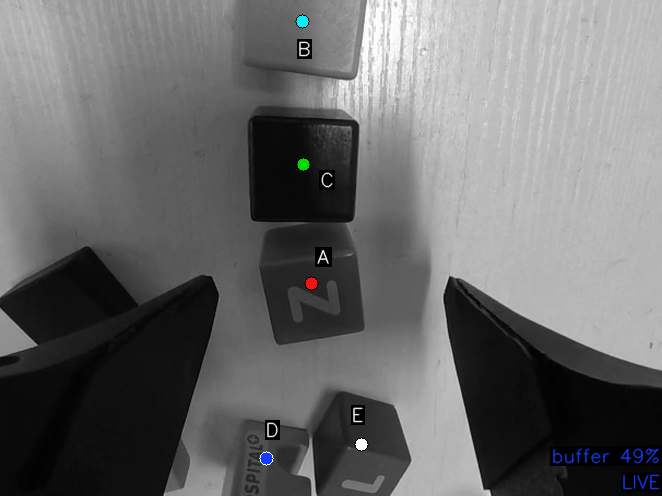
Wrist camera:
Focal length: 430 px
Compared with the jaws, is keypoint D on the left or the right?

Left.

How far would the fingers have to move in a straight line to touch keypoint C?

~5.0 centimetres.

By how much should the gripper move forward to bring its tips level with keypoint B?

~2.5 centimetres.

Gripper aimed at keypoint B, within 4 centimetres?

No.

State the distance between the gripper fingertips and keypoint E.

~6.2 centimetres.

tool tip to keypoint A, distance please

~2.0 centimetres.

